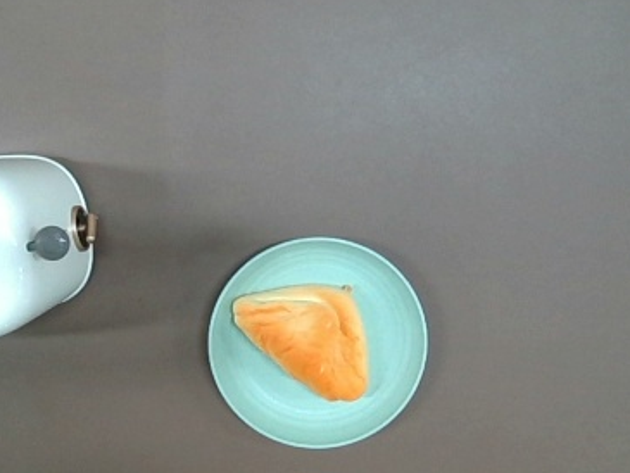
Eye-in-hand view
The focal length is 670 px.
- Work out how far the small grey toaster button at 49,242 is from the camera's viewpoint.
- 46 cm from the camera.
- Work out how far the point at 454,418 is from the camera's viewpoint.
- 64 cm from the camera.
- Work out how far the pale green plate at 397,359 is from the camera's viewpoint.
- 62 cm from the camera.
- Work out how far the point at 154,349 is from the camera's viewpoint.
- 62 cm from the camera.
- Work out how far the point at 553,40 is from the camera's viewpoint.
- 60 cm from the camera.
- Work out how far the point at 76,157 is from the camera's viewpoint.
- 60 cm from the camera.
